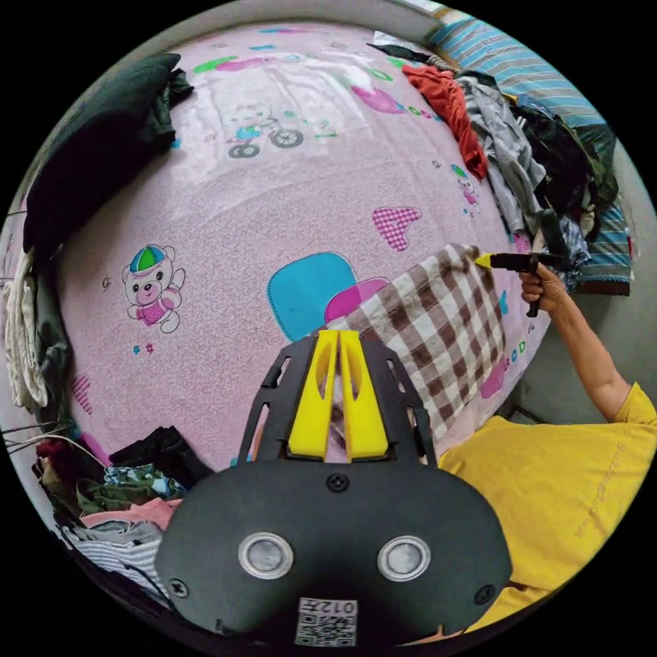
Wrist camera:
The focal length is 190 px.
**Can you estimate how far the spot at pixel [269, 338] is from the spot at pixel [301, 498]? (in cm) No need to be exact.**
28 cm

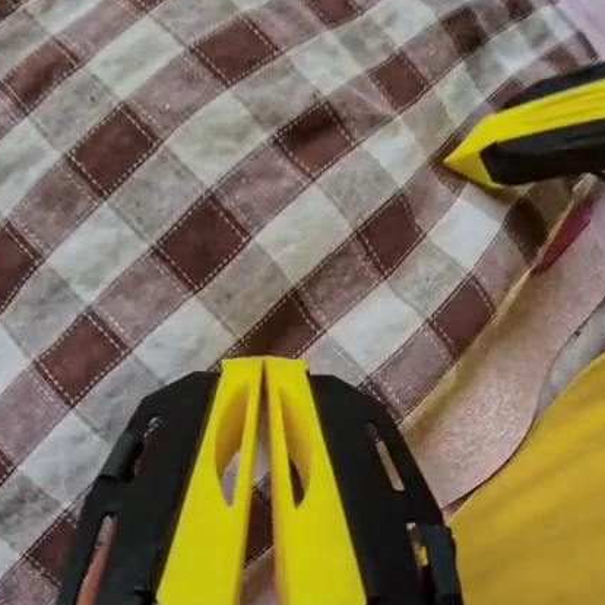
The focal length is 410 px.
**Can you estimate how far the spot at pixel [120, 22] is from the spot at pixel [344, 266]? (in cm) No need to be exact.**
17 cm

